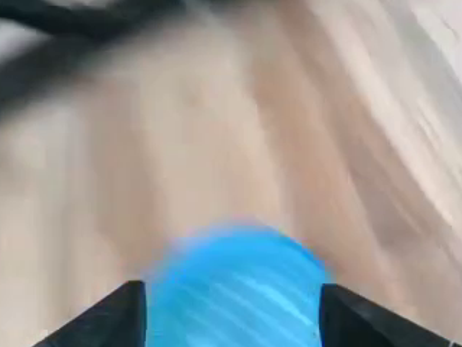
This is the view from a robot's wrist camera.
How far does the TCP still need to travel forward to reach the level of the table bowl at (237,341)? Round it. Estimated 0.15 metres.
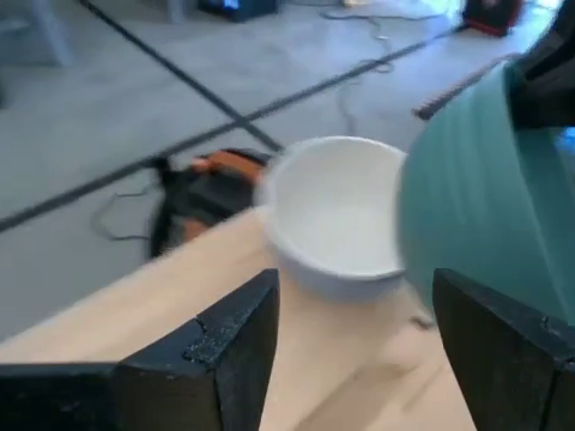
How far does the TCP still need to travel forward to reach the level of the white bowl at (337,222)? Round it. Estimated 0.26 metres.
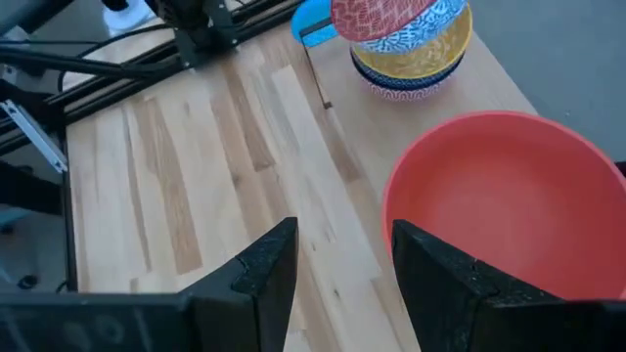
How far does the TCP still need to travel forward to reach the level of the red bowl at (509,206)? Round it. Estimated 0.13 metres.
